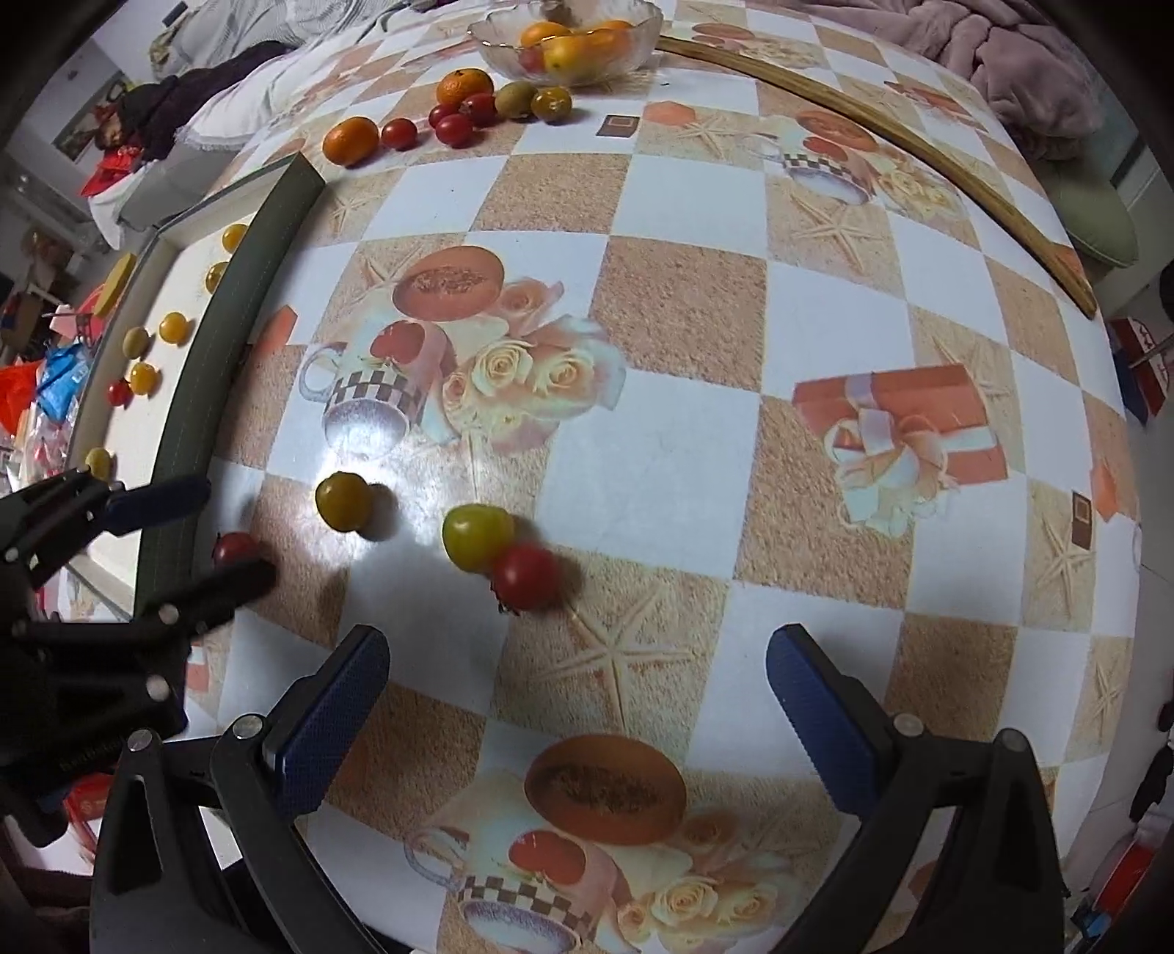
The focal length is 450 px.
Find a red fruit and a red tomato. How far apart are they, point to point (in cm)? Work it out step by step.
Red fruit: at (401, 133), depth ≈ 19.3 cm
Red tomato: at (523, 581), depth ≈ 12.7 cm
Offset in the image plane ≈ 26.5 cm
Depth offset = 19.3 − 12.7 = 6.6 cm
Straight-line distance = √(offset in the image plane² + depth offset²) = √(26.5² + 6.6²) = 27.3 cm
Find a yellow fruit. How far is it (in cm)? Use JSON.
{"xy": [344, 494], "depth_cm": 14.3}
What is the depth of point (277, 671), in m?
0.152
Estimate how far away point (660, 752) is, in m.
0.126
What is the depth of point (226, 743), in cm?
5.6
